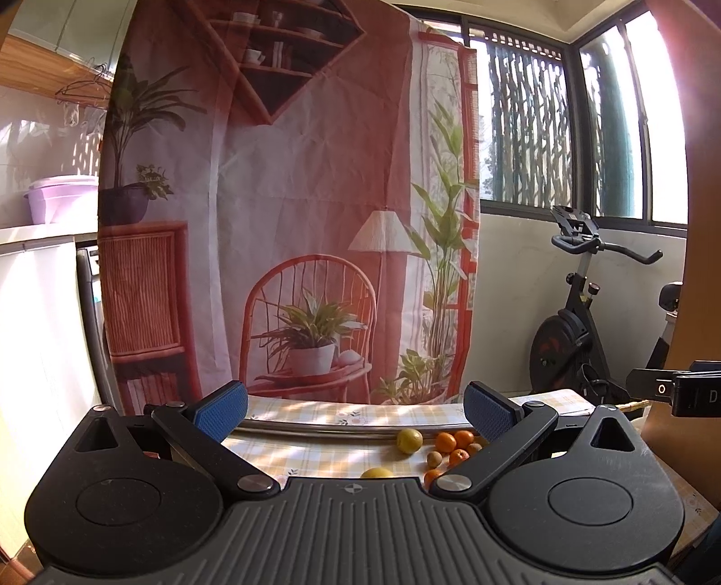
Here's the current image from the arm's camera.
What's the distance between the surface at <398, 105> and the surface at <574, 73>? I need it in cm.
about 157 cm

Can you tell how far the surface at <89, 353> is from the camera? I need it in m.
about 1.08 m

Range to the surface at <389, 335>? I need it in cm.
about 109 cm

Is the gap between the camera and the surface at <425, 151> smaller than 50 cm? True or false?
false

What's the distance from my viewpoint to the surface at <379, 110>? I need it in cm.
about 88 cm

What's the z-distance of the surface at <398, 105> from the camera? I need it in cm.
about 91 cm

